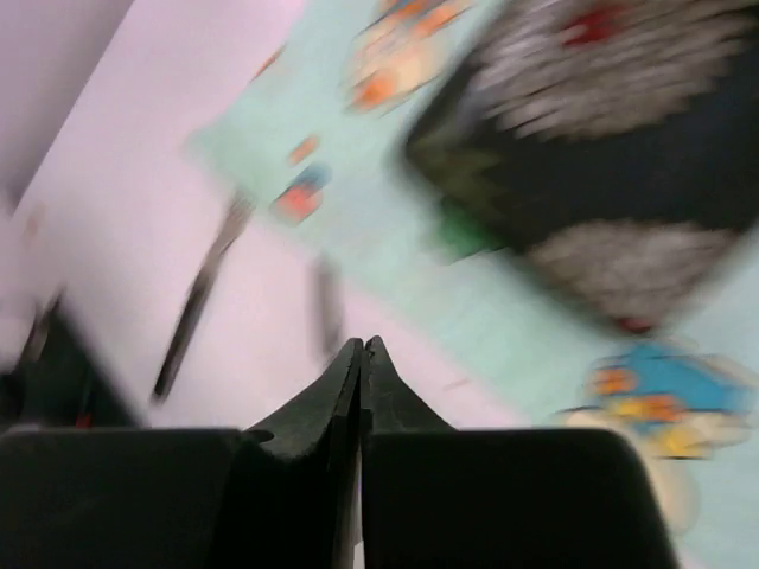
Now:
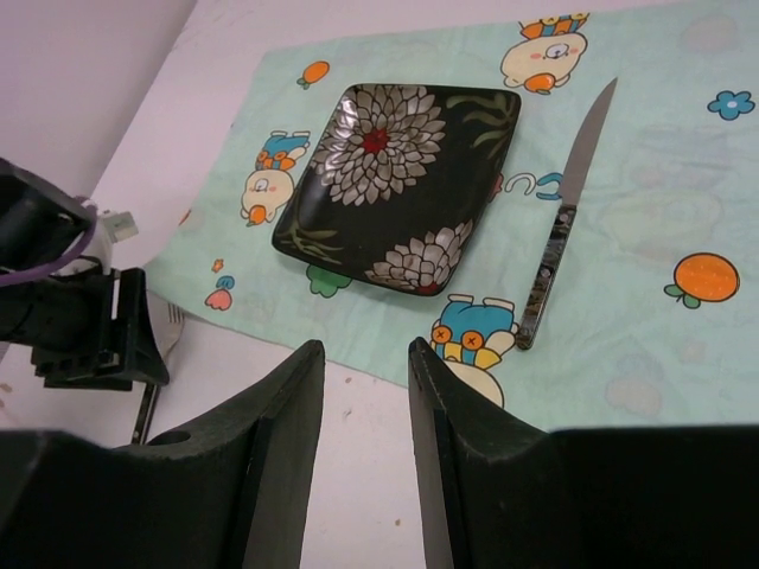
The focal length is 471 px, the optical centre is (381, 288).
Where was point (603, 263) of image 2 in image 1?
out of view
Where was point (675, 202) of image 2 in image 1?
out of view
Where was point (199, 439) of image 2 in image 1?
on the gripper
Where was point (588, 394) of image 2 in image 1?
out of view
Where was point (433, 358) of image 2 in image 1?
on the gripper
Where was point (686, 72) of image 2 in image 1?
out of view
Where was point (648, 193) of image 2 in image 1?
out of view
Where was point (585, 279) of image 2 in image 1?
out of view
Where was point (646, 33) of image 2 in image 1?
out of view
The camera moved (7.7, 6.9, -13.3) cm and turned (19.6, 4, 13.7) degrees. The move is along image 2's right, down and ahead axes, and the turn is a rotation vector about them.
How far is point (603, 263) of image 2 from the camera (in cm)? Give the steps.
Same point in image 1: out of view, so can't triangulate
Depth ~ 33.0 cm
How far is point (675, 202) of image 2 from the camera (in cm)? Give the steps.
Same point in image 1: out of view, so can't triangulate
Depth ~ 32.3 cm
